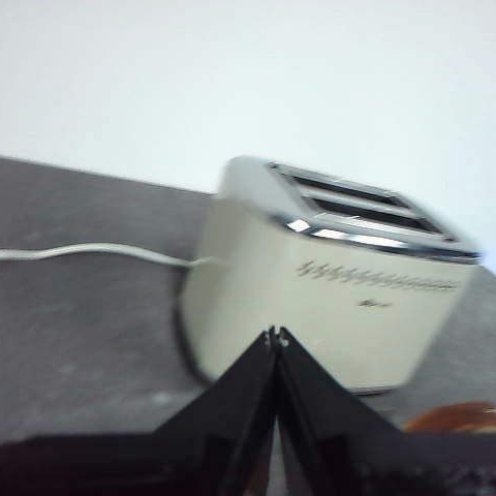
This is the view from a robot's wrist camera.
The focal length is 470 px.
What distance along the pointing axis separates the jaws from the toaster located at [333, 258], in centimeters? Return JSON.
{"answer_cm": 21.6}
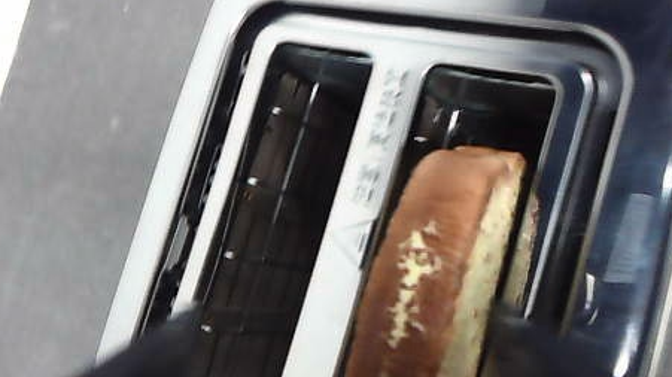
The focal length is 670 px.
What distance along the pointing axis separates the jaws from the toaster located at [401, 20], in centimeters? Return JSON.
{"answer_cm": 8.4}
